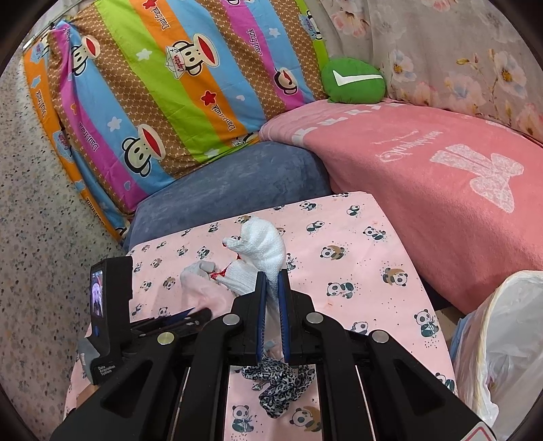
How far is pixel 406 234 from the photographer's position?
1.286ft

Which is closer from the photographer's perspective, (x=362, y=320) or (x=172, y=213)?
(x=362, y=320)

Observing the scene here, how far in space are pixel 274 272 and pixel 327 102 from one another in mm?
1115

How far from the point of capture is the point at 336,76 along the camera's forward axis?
843 millimetres

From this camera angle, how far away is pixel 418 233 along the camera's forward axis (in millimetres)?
353

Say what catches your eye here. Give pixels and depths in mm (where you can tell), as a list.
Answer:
- leopard-print scrunchie (282, 380): 163 mm
- striped monkey pillow (170, 78): 600 mm
- white trash bag (502, 339)
- pink blanket (441, 170): 287 mm

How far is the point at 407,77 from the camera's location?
63.7 cm

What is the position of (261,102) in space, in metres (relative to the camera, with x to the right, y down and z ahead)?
(-0.053, -0.577, 0.839)

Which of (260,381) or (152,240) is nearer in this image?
(260,381)

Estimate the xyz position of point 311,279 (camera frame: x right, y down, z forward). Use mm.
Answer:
(51, 69, 275)

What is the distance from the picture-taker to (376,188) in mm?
428

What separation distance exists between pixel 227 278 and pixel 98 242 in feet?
2.80

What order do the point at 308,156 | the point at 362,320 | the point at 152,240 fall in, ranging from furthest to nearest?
the point at 308,156 > the point at 152,240 > the point at 362,320

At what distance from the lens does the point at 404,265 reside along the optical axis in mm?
238

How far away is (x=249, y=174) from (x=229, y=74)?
1.590 ft

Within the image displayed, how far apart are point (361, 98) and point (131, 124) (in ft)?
3.49

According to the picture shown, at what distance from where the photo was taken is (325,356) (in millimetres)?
58

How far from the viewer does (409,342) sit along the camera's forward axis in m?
0.16
